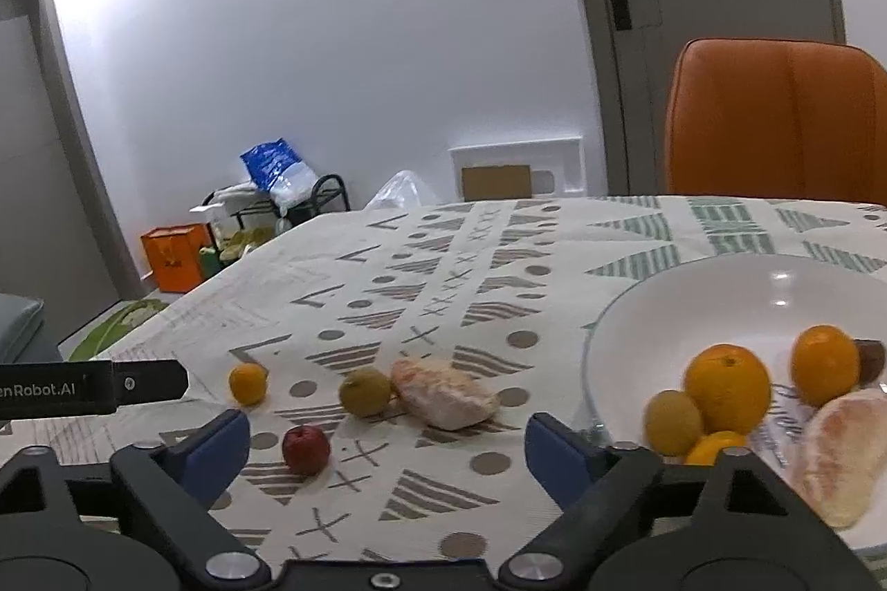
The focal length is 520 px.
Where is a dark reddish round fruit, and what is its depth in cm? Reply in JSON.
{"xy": [307, 450], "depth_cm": 24.0}
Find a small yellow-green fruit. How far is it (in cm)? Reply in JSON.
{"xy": [364, 391], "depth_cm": 26.5}
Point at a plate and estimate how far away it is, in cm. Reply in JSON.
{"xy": [757, 303], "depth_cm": 23.5}
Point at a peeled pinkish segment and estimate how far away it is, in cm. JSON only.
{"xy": [445, 397], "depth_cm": 24.7}
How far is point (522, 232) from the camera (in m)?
0.439
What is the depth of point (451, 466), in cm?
22.8
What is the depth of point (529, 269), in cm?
37.5
